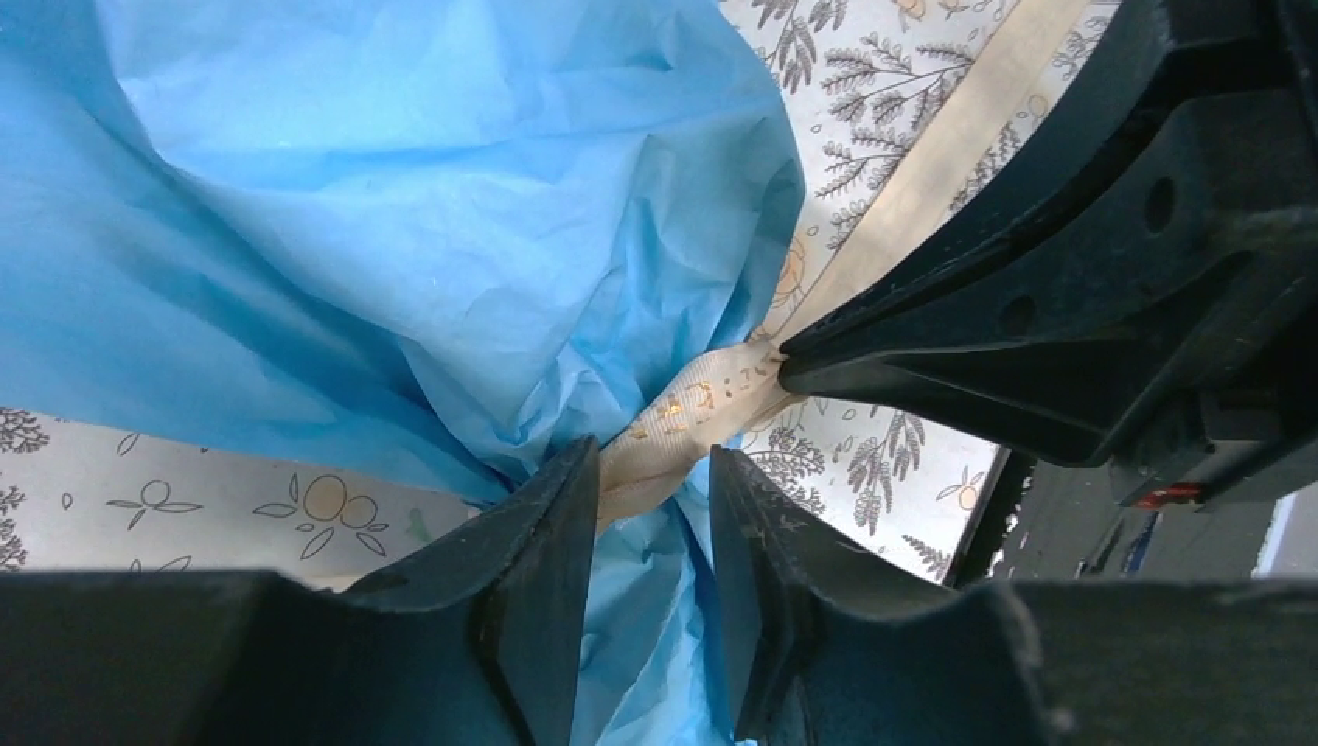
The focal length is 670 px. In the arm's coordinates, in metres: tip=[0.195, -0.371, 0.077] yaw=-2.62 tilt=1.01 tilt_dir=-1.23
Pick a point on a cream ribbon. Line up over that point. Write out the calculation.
Cream ribbon: pixel (725, 395)
Spot straight below the gripper: (652, 464)
Error right in the image: about 0.018 m
Error up in the image: about 0.016 m
Image right, in the arm's axes = (cos(yaw), sin(yaw)) = (cos(-2.62), sin(-2.62)) = (-0.867, -0.498)
Image up, in the arm's axes = (-sin(yaw), cos(yaw)) = (0.498, -0.867)
Move = error right * image right + error up * image up = 0.018 * (-0.867, -0.498) + 0.016 * (0.498, -0.867) = (-0.008, -0.023) m
Target = tip + move = (0.195, -0.371) + (-0.008, -0.023) = (0.187, -0.394) m
Distance to move = sqrt((-0.008)^2 + (-0.023)^2) = 0.024 m
Lined up to begin with (within 0.02 m)? 0.024 >= 0.02, so no
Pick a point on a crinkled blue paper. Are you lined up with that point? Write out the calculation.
Crinkled blue paper: pixel (395, 224)
Spot straight below the gripper: (652, 464)
Error right in the image: about -0.052 m
Error up in the image: about 0.040 m
Image right, in the arm's axes = (cos(yaw), sin(yaw)) = (cos(-2.62), sin(-2.62)) = (-0.867, -0.498)
Image up, in the arm's axes = (-sin(yaw), cos(yaw)) = (0.498, -0.867)
Move = error right * image right + error up * image up = -0.052 * (-0.867, -0.498) + 0.040 * (0.498, -0.867) = (0.065, -0.009) m
Target = tip + move = (0.195, -0.371) + (0.065, -0.009) = (0.260, -0.380) m
Distance to move = sqrt(0.065^2 + (-0.009)^2) = 0.066 m
Lined up (within 0.02 m)? 0.066 >= 0.02, so no
